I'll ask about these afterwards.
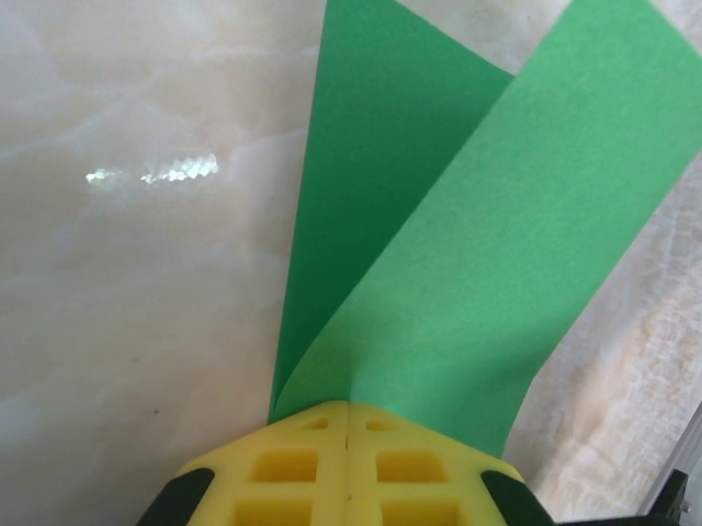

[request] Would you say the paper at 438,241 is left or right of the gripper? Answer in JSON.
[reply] {"estimate": "right"}
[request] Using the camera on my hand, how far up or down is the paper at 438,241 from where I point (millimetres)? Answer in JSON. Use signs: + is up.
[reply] {"up_mm": 34}
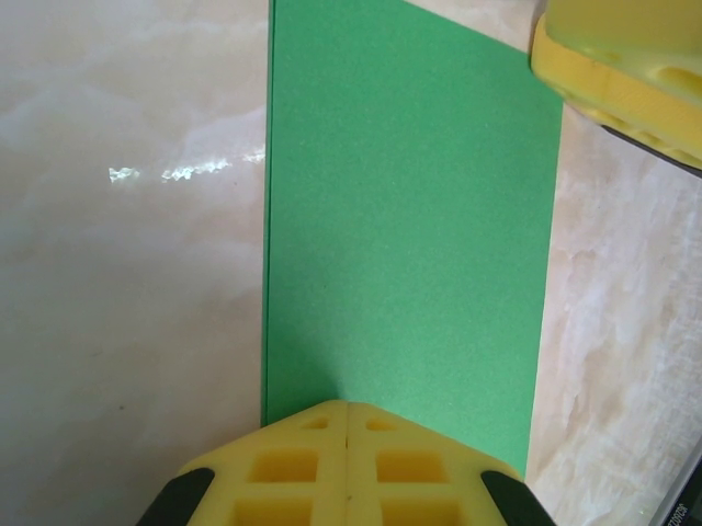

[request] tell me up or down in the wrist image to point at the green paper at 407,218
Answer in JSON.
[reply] {"estimate": "up"}
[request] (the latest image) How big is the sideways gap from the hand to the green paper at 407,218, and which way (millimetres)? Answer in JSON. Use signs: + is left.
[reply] {"left_mm": -13}
